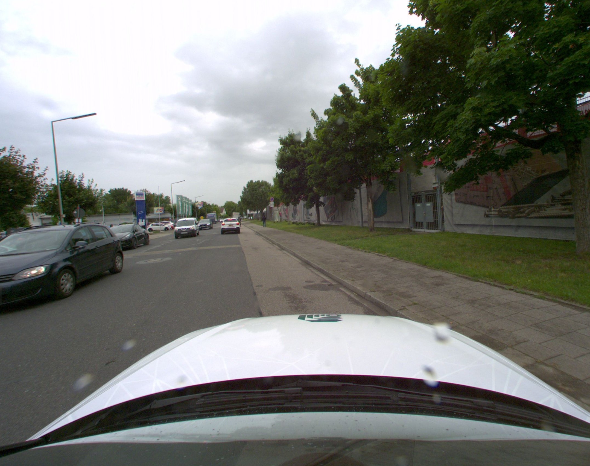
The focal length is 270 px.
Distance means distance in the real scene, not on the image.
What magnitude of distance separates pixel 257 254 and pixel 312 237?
17.4 feet

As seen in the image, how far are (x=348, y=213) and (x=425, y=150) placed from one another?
14444 mm

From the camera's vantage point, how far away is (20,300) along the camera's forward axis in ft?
18.8

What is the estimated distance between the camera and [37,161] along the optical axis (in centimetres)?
1708

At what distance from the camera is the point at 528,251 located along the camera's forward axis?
6.48 metres

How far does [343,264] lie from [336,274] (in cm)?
106

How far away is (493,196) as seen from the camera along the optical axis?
9653mm

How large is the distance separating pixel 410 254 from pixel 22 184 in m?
21.6

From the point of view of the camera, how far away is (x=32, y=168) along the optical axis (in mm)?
16362

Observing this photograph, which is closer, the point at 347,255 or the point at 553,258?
the point at 553,258

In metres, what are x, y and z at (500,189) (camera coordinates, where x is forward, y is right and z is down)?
(9.31, 7.79, -1.60)

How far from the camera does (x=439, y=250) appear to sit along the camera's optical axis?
7.57 metres

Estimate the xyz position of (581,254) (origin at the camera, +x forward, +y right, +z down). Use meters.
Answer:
(5.44, 6.40, 0.49)

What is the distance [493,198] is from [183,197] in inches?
2347

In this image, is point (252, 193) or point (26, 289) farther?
point (252, 193)

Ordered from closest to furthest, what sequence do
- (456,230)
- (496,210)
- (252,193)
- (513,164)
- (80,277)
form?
(80,277) → (513,164) → (496,210) → (456,230) → (252,193)

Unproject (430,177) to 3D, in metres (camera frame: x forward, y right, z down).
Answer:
(12.80, 6.93, -2.79)

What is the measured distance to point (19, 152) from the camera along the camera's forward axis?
16.6 meters

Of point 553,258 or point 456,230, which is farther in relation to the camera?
point 456,230

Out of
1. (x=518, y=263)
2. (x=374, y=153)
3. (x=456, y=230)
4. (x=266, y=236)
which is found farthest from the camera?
(x=266, y=236)

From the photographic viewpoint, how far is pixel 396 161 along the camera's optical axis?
13.8 meters

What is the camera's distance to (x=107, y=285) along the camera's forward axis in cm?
721

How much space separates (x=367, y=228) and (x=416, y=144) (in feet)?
33.8
